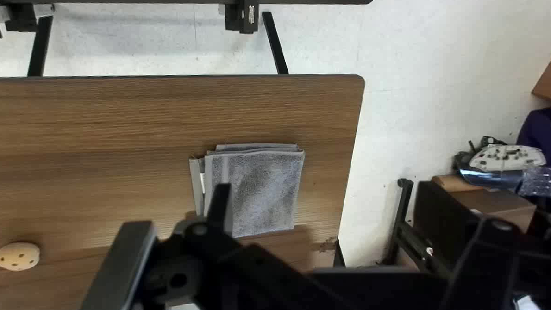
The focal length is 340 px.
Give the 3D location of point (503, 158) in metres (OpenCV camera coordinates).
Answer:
(0.941, 0.013, 1.427)

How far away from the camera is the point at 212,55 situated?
1.019 meters

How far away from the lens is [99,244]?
55.3cm

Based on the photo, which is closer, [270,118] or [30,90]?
[30,90]

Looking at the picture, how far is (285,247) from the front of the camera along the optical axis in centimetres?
66.3

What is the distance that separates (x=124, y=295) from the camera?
0.271ft

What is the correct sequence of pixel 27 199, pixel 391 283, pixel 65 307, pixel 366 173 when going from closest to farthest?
1. pixel 391 283
2. pixel 27 199
3. pixel 65 307
4. pixel 366 173

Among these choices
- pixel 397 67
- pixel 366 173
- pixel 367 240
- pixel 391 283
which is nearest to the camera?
pixel 391 283

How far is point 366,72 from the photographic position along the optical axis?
1193 millimetres

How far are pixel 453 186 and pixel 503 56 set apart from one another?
54.6cm

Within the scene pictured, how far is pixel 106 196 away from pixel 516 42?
1494mm

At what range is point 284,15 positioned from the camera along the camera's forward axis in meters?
1.036

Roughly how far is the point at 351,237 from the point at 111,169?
1.248m

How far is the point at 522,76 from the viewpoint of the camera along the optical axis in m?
1.393

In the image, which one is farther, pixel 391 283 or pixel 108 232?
pixel 108 232

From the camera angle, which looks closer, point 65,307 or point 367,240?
point 65,307

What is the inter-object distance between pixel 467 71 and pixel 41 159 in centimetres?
138.4

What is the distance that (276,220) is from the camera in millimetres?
629

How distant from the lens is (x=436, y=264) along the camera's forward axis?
4.217 feet

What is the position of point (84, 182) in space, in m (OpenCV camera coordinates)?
(-0.286, 0.041, 0.503)

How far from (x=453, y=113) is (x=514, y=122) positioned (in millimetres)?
341

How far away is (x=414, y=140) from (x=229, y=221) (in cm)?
137.5

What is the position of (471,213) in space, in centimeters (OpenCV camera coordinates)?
(7.4, 2.2, 12.9)
